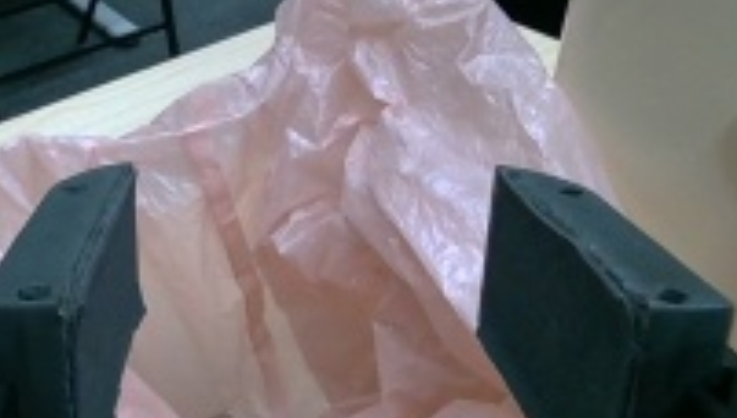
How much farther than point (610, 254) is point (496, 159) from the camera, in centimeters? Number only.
10.2
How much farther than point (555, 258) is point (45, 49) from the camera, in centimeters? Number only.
177.2
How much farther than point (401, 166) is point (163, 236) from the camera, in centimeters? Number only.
11.0
